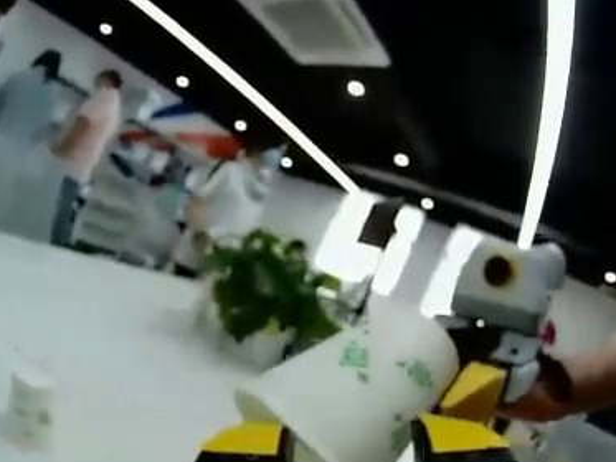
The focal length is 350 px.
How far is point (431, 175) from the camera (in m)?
4.905
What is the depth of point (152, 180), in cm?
452.2
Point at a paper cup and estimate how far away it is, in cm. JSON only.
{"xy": [347, 395], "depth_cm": 12.0}
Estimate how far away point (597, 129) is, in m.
2.308
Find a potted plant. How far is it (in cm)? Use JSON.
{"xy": [266, 286], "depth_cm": 73.6}
